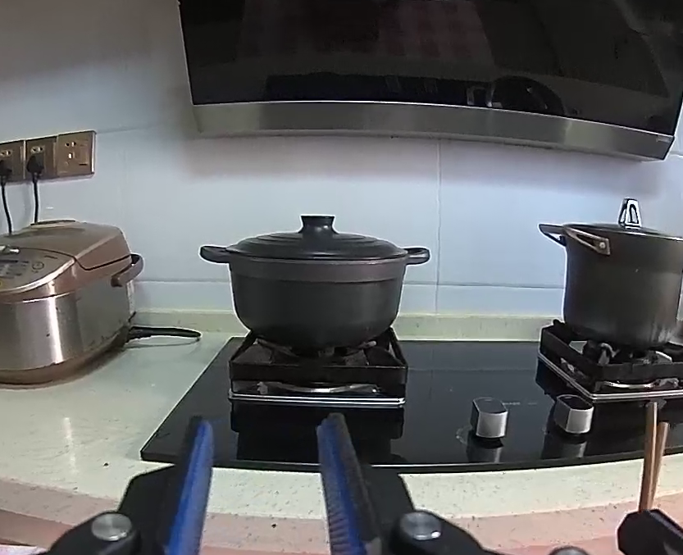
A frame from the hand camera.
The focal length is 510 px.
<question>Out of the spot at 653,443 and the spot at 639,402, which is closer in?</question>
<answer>The spot at 653,443</answer>
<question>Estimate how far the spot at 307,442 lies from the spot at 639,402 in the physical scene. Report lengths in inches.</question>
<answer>Approx. 17.9 in</answer>
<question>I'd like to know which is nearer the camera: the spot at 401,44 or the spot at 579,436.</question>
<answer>The spot at 579,436</answer>
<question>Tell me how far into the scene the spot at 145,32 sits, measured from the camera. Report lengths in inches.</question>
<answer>Approx. 34.8 in</answer>
